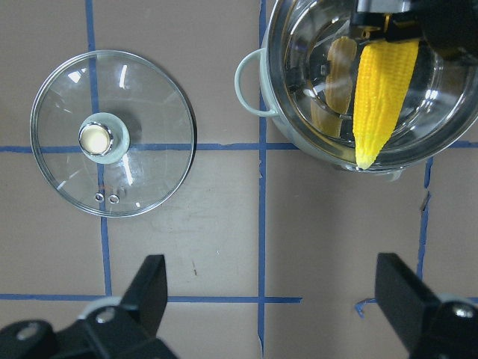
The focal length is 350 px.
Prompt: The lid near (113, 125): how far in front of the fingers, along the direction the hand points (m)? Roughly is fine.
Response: Approximately 0.31m.

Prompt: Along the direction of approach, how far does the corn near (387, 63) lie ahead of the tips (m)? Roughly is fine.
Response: Approximately 0.16m.

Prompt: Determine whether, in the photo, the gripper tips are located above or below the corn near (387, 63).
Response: Below.

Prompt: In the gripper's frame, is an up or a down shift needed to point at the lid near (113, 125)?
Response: Up.

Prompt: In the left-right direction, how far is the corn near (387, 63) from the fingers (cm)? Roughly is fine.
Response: Right: 10cm.

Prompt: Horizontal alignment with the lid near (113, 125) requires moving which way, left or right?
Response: Left.

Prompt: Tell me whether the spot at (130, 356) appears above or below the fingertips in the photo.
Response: Below.

